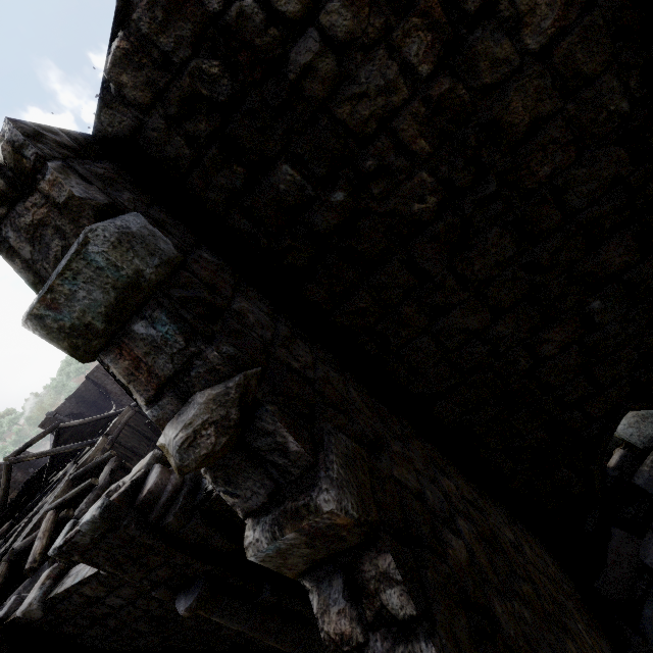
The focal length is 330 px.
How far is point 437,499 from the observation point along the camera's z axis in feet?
10.3

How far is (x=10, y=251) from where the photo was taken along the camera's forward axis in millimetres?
2205

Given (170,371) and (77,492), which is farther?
(77,492)

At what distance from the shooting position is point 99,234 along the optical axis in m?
1.89

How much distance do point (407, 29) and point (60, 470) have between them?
33665 millimetres

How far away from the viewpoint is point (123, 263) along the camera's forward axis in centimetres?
193

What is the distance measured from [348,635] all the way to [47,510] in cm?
1988

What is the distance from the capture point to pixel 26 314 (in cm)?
206

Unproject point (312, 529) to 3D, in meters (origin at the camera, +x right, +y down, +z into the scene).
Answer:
(-0.08, 1.24, 1.99)

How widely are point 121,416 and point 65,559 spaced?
23205mm

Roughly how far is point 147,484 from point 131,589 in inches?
109

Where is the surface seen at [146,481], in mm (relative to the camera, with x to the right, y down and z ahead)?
(-2917, 2504, 5289)

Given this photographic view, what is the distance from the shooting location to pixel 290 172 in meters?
2.97

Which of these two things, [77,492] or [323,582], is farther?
[77,492]

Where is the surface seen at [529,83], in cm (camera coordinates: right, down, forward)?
(169, -203, 273)

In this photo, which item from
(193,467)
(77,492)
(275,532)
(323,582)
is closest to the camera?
(193,467)

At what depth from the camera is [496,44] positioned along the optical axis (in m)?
2.61

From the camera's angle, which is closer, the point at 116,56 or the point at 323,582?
the point at 323,582

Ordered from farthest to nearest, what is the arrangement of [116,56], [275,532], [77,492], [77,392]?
[77,392], [77,492], [116,56], [275,532]

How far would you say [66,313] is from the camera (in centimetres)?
203

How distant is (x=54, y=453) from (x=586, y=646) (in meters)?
27.6

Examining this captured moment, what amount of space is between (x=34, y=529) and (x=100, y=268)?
63.1 ft

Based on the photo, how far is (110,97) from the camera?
8.77 ft
